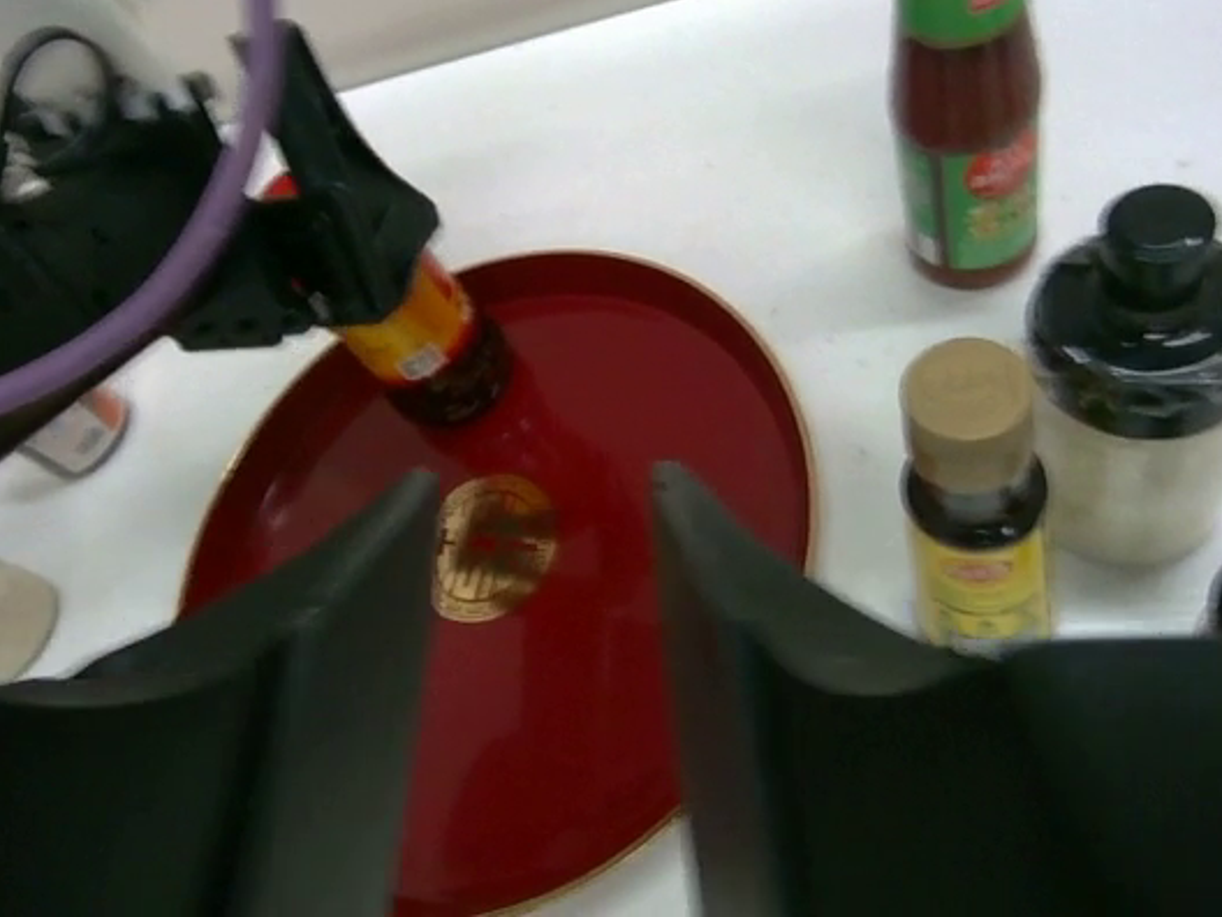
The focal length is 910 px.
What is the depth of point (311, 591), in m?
0.09
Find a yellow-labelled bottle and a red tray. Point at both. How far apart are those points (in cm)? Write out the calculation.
Yellow-labelled bottle: pixel (973, 475), depth ≈ 20.9 cm
Red tray: pixel (547, 767), depth ≈ 34.1 cm
Offset in the image plane ≈ 16.1 cm
Depth offset = 34.1 − 20.9 = 13.2 cm
Total distance = √(offset in the image plane² + depth offset²) = √(16.1² + 13.2²) = 20.8 cm
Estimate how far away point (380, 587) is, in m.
0.11
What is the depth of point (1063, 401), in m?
0.25
